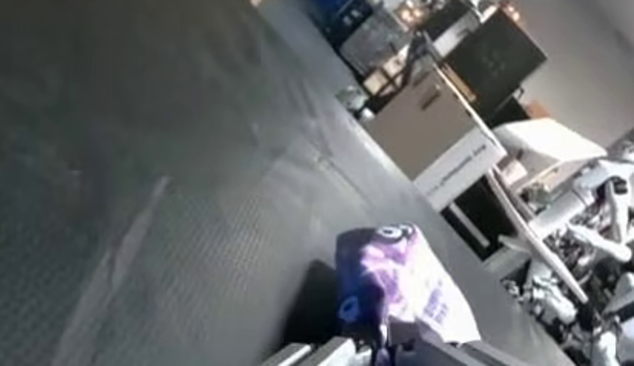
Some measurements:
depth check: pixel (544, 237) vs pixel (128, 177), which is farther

Pixel (544, 237)

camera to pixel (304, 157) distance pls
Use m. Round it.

About 0.37 meters

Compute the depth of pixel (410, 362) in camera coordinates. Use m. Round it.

About 0.21 meters

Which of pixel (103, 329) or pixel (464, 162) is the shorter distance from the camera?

Pixel (103, 329)

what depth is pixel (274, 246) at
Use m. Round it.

About 0.25 meters

